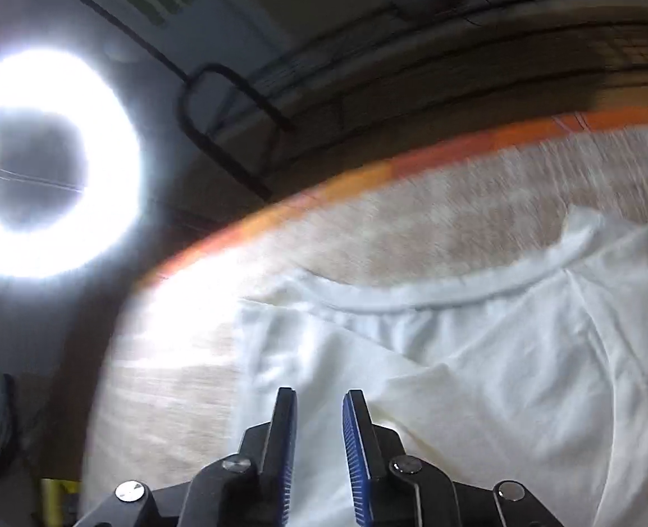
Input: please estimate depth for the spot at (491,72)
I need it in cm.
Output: around 64.2 cm
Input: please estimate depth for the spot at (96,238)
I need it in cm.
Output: around 34.2 cm
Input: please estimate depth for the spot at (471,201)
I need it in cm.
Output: around 15.5 cm
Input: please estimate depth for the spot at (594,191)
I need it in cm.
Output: around 11.5 cm
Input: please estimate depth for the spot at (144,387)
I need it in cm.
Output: around 27.8 cm
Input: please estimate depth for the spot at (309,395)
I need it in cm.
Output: around 15.5 cm
